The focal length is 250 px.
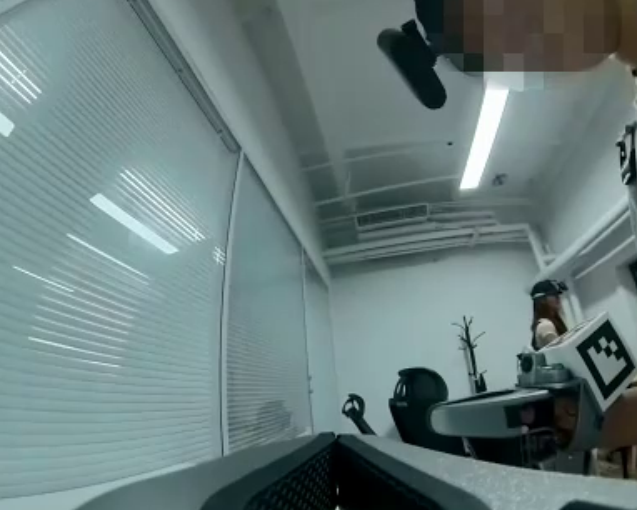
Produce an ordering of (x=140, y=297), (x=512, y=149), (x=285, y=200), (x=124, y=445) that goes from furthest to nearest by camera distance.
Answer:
1. (x=512, y=149)
2. (x=285, y=200)
3. (x=140, y=297)
4. (x=124, y=445)

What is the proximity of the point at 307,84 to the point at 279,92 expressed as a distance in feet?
1.033

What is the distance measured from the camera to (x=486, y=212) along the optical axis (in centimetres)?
302.1

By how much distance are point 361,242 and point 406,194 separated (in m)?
0.889

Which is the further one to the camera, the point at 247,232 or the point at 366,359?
the point at 366,359

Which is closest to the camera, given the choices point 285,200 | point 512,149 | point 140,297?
point 140,297

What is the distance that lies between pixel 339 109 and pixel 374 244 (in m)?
1.612

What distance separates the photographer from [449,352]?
8.763ft

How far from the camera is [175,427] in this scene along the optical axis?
22.20 inches

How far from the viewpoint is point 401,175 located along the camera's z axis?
3.030 meters

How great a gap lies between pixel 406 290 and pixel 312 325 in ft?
5.321

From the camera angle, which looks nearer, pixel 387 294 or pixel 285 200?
pixel 285 200

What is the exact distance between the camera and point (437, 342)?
277.1cm

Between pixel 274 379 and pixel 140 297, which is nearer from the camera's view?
pixel 140 297

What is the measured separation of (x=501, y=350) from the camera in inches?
98.78

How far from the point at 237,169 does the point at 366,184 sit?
6.935 feet

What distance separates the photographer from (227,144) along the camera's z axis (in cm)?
133.8

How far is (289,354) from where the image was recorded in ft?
5.022

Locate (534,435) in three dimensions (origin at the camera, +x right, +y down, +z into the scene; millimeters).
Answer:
(182, 142, 130)

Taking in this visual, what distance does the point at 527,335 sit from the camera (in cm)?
251.3

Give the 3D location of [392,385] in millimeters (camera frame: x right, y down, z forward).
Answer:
(886, 1542, 2623)

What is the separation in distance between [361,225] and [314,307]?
1.198m

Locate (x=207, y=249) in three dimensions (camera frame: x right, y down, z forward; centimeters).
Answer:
(-44.1, -3.3, 97.9)
